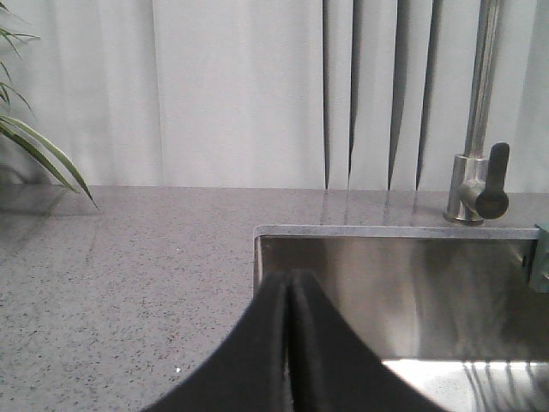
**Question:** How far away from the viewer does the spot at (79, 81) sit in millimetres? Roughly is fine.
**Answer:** Roughly 670mm.

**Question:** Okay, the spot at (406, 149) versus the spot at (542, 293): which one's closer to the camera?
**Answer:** The spot at (542, 293).

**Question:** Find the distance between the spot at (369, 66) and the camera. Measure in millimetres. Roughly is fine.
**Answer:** Roughly 656mm.

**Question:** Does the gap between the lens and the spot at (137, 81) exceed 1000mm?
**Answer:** Nope.

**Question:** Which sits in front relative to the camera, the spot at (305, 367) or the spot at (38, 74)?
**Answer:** The spot at (305, 367).

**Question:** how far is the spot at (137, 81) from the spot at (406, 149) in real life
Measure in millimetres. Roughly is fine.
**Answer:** Roughly 440mm.

